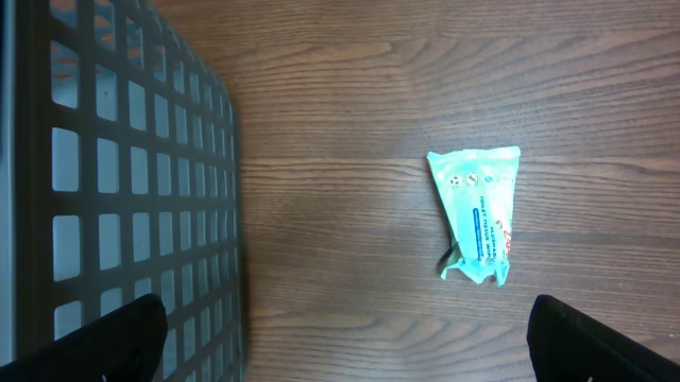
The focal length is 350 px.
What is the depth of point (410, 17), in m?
0.36
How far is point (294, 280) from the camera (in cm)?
36.7
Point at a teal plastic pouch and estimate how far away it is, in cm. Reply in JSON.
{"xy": [473, 173], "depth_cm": 32.4}
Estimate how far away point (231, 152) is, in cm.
34.5
